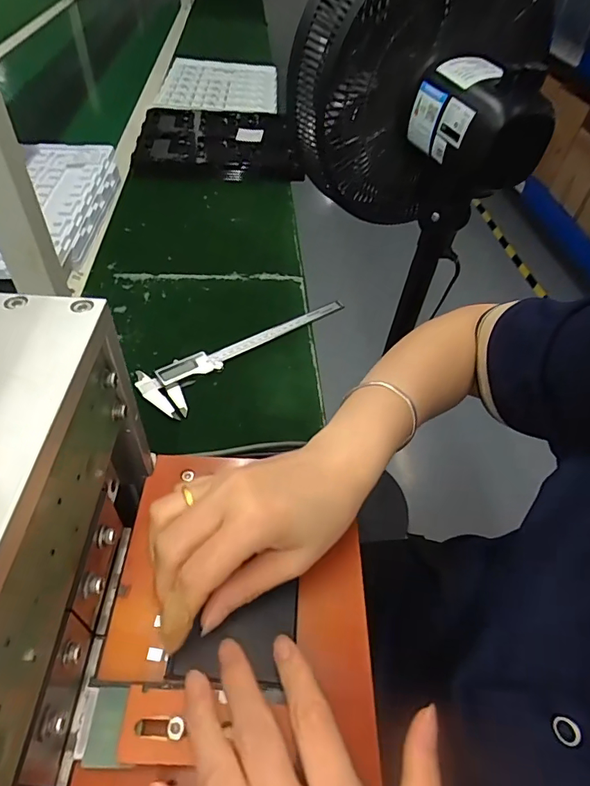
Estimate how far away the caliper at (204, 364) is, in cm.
55.5
